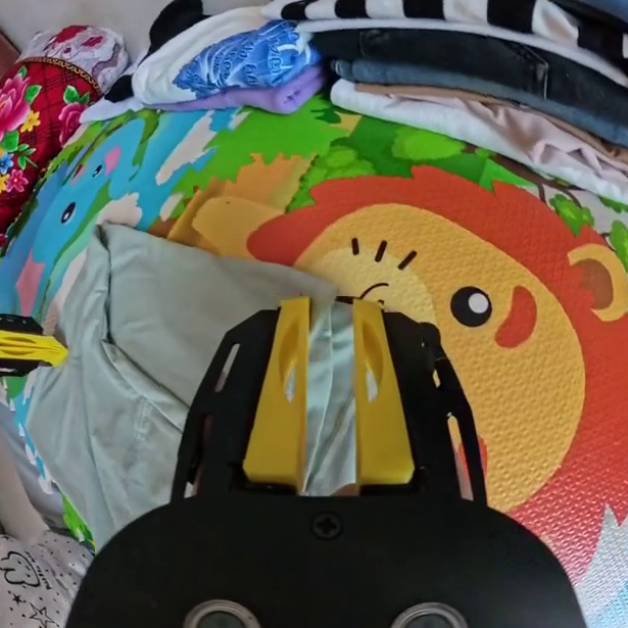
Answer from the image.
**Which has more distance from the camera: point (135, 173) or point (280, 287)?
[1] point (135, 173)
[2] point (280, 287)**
[1]

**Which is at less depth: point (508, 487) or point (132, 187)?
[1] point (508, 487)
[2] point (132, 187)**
[1]

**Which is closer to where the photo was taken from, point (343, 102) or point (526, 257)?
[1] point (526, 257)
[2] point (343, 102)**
[1]

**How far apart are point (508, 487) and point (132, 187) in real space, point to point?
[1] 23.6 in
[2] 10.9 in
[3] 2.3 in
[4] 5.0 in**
[1]

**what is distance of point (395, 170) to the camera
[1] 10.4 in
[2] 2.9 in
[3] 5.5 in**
[1]

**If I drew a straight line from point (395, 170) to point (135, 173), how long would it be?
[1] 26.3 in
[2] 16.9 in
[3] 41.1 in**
[2]

